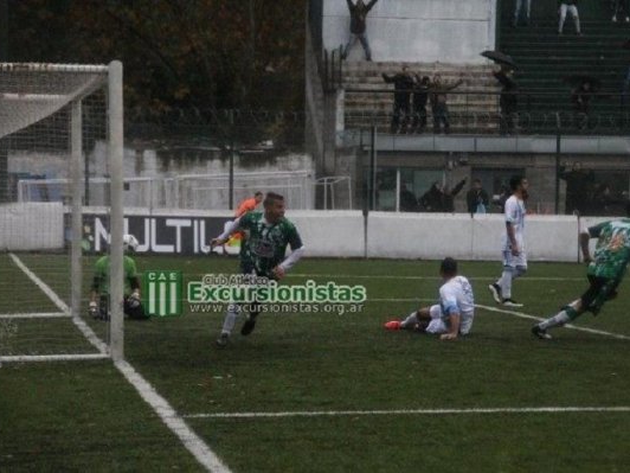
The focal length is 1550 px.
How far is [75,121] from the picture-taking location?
59.3ft

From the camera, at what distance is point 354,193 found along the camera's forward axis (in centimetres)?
3576

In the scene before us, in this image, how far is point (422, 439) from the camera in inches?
415

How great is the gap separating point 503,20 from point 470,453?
38.0 metres

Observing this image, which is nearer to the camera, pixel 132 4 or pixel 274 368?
pixel 274 368

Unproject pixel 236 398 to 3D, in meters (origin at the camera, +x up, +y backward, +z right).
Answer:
(-1.29, -12.37, -0.63)

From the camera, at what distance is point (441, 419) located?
11.4m

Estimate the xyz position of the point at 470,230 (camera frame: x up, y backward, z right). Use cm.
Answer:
(13, -3321, 333)

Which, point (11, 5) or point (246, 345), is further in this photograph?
point (11, 5)

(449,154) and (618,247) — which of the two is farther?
(449,154)

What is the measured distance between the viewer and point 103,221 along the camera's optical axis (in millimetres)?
23655

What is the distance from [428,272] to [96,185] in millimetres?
6415

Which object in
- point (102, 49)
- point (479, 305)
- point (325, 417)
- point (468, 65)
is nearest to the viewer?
point (325, 417)

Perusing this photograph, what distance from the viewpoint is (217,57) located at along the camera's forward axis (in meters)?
56.8

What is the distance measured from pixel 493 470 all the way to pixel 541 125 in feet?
101

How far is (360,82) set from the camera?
44164 millimetres

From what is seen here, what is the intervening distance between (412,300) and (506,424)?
11547mm

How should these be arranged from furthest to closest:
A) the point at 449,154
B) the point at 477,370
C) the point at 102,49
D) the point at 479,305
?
the point at 102,49
the point at 449,154
the point at 479,305
the point at 477,370

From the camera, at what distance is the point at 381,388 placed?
13042 millimetres

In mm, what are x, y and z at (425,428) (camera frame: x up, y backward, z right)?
(-1358, -10989, 784)

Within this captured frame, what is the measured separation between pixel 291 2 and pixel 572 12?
14.9 meters

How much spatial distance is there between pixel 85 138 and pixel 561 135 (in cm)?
2052

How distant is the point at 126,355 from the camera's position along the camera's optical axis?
15303mm
